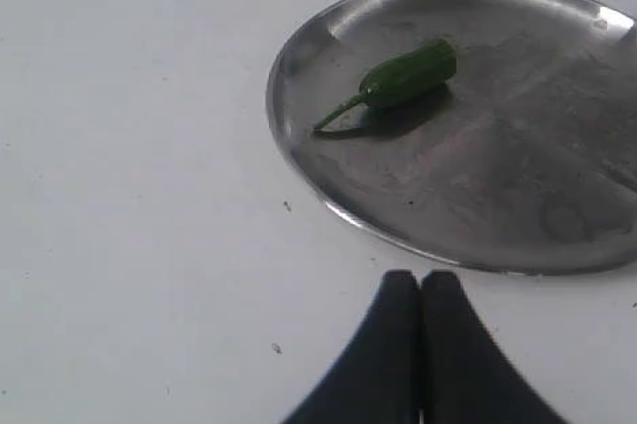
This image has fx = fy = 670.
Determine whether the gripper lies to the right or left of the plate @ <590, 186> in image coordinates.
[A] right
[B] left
B
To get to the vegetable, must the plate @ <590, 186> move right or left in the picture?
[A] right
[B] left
B
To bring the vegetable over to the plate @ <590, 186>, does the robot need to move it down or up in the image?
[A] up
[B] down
B
